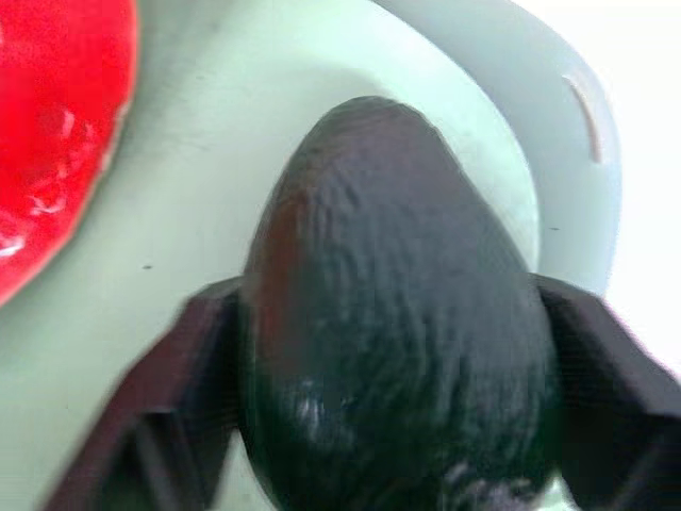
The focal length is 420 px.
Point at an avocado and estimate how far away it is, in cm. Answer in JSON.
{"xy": [400, 383], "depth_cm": 5.7}
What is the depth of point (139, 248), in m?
0.103
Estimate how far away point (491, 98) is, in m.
0.119
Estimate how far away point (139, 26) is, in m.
0.119
